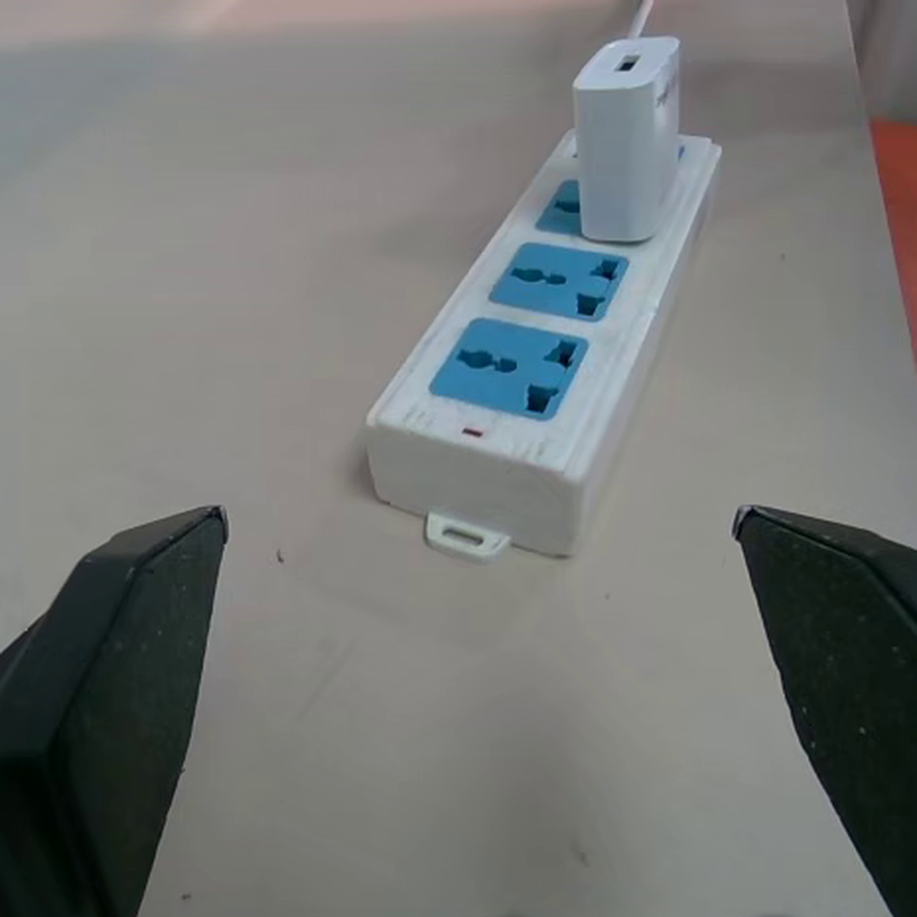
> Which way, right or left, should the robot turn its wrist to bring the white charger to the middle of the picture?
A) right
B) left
A
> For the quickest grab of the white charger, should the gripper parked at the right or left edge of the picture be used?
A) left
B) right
B
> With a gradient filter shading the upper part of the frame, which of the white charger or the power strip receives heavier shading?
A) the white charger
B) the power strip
A
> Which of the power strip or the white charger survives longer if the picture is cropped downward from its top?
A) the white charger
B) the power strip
B
